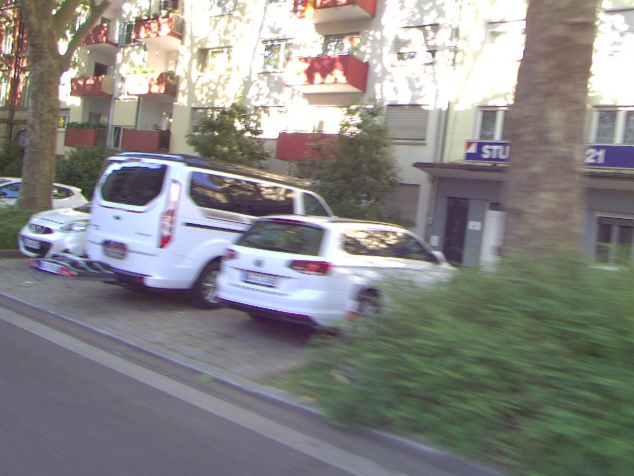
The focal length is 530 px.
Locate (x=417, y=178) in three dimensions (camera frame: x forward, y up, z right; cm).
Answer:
(1847, 204, 360)

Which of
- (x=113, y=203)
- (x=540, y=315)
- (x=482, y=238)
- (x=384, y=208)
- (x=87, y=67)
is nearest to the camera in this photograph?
(x=540, y=315)

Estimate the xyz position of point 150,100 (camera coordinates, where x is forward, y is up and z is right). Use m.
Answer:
(29.37, 7.04, -8.71)

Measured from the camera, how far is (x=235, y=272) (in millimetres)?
6398

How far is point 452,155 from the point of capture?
1764 centimetres

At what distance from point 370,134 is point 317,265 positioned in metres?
12.8

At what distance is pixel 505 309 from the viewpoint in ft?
12.6

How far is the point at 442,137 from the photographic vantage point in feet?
58.7

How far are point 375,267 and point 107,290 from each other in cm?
478

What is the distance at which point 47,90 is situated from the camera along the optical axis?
12.4 m

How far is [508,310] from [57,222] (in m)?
8.12

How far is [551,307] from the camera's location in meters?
3.78

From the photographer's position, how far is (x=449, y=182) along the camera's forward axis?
57.0ft

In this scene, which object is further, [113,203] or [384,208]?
[384,208]

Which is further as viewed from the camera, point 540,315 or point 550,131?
point 550,131

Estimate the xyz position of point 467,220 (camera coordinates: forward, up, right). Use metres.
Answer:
(17.05, 0.55, 5.04)

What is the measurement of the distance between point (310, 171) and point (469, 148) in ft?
25.6

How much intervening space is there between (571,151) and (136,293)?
6508 mm

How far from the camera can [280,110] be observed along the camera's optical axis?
2291cm

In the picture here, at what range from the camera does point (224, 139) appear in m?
20.6

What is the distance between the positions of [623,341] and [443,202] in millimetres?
14270

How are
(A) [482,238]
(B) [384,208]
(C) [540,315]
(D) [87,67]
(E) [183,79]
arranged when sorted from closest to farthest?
(C) [540,315]
(A) [482,238]
(B) [384,208]
(E) [183,79]
(D) [87,67]

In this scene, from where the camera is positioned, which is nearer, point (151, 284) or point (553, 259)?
point (553, 259)
